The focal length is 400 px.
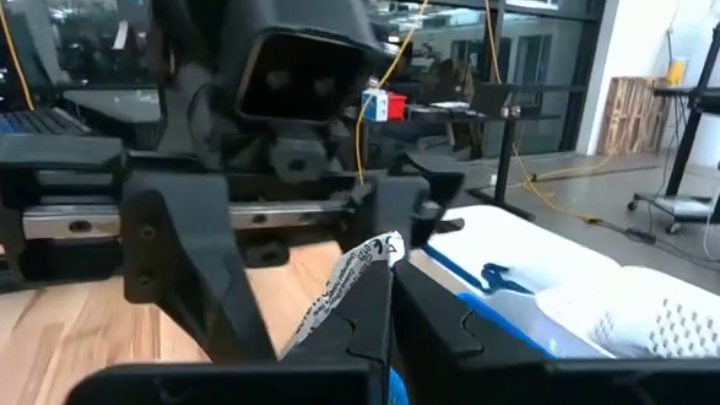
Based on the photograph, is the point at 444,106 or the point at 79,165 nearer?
the point at 79,165

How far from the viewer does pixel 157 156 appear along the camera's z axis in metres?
0.149

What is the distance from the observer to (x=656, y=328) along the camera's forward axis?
0.352 m

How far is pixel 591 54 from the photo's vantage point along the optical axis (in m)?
4.731

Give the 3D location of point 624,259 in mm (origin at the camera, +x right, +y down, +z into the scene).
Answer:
(1633, 352, 2444)

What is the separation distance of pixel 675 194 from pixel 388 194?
4.000 metres

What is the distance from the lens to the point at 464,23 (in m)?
3.964

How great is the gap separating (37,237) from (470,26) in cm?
442.0

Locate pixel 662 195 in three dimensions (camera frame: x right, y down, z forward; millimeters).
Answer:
(2478, -55, 3245)

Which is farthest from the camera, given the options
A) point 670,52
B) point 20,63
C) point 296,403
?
point 670,52

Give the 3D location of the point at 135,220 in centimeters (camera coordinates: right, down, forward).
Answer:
(-6.9, 0.6, 12.2)

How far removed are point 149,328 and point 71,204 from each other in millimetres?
316

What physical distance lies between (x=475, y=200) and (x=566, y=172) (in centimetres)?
148.4

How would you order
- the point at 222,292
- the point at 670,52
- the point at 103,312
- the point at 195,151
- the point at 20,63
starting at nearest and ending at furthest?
the point at 222,292, the point at 195,151, the point at 103,312, the point at 20,63, the point at 670,52

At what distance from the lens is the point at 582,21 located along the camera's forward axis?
4.548 meters

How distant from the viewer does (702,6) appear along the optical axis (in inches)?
152.74

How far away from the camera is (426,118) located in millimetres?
2661

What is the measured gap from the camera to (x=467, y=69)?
11.089 ft

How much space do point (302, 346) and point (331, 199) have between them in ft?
0.390

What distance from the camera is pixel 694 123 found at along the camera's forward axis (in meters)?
2.959

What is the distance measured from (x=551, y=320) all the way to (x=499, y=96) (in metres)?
2.790

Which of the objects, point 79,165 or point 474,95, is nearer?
point 79,165

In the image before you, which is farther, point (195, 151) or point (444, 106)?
point (444, 106)
